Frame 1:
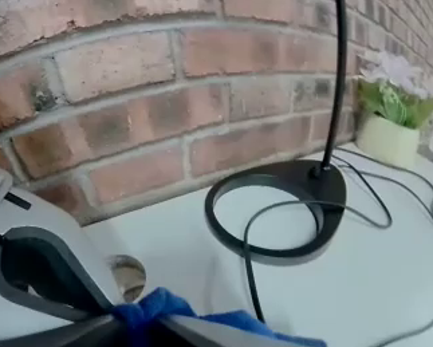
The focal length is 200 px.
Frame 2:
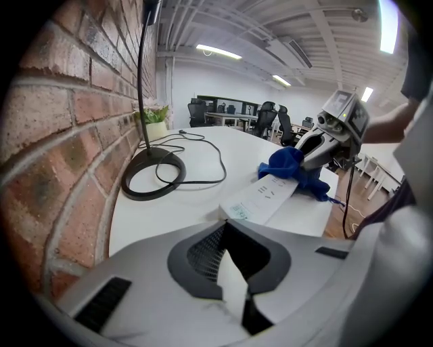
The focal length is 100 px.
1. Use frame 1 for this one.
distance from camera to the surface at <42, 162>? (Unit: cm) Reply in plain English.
It's 15.3 centimetres away.
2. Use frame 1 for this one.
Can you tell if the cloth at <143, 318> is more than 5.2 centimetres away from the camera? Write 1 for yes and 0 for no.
1
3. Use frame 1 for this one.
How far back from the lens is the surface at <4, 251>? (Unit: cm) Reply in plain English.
About 5.9 centimetres from the camera.
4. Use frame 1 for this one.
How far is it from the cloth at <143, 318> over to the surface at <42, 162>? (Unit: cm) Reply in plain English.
Looks like 18.0 centimetres.
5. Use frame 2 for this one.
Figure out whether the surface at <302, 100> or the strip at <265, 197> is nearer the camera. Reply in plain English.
It looks like the strip at <265, 197> is nearer.
